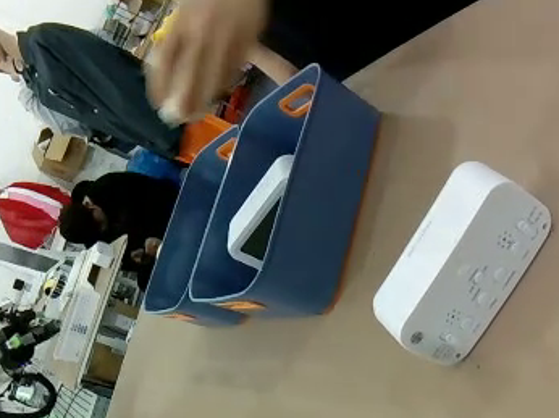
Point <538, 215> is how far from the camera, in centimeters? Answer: Roughly 37.8 centimeters
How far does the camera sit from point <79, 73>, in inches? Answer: Roughly 83.4 inches
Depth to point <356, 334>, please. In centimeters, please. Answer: Roughly 54.2 centimeters
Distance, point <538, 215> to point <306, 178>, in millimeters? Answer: Roughly 259 millimeters
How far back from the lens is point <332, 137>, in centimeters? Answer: Roughly 61.4 centimeters
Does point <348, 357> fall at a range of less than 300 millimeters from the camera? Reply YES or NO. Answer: NO
